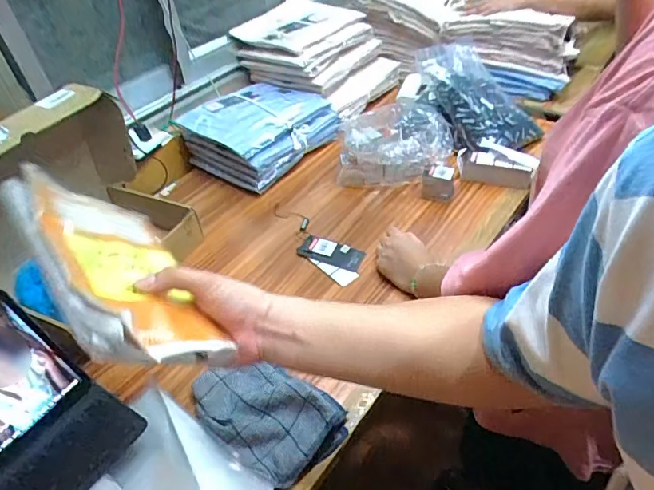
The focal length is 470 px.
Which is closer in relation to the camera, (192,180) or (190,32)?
(192,180)

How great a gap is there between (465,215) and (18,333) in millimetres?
694

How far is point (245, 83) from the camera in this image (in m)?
1.090

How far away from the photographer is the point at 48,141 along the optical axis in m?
0.728

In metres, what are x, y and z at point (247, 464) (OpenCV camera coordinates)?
(-0.089, 0.247, 0.526)

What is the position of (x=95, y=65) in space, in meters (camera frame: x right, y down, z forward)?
(-0.464, -0.359, 0.947)

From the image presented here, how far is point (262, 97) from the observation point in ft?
3.235

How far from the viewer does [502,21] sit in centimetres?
103.6

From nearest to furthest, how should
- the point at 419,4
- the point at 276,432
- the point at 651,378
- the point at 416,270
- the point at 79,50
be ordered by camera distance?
the point at 651,378, the point at 276,432, the point at 416,270, the point at 79,50, the point at 419,4

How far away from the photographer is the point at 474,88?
3.073 ft

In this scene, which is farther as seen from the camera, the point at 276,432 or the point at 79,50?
the point at 79,50

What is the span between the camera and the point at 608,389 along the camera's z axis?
0.234m

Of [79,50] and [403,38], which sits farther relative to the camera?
[403,38]

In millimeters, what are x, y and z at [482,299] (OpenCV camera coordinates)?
(142, 50, 422)

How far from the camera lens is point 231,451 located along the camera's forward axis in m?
0.542

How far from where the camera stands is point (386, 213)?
0.848 m

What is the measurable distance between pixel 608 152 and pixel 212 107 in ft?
2.631

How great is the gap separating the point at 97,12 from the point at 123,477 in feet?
2.592

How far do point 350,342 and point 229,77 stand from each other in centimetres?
83.3

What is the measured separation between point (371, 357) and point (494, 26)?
927 mm

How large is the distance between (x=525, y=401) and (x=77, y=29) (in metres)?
0.971

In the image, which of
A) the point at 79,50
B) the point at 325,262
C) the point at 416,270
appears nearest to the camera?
the point at 416,270

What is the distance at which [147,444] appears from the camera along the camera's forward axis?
0.559 meters
